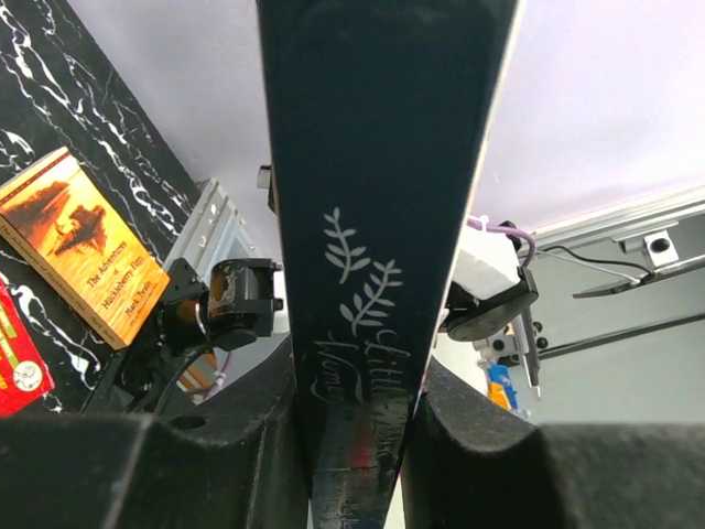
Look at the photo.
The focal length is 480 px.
I'd like the distance from the camera to the spot at pixel [419, 269]. Give it in inches. Return JSON.
Answer:
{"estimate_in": 2.6}
Determine the distance from the spot at pixel [419, 255] to the spot at pixel [128, 197]. Give it in inches. Return JSON.
Answer:
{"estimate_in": 22.7}
What's the front-to-back distance from the spot at pixel [353, 349] to the spot at pixel [128, 197], relative to the camera? Give it in inches. Return JSON.
Answer:
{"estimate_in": 19.2}
I wonder if the spot at pixel [419, 255] is further away from the camera than the spot at pixel [179, 380]. Return JSON.
Answer:
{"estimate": false}
Please tell me the depth of the spot at pixel [672, 371] as seen from the camera. Give it in inches. Return JSON.
Answer:
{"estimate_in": 97.0}
Quick sanity check: the spot at pixel [302, 293] more than 4 in out from the camera? Return JSON.
Answer:
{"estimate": false}
Work out how far the spot at pixel [353, 349] is from the spot at pixel [179, 380]. Give it in inches. Return JSON.
Answer:
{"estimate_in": 20.9}
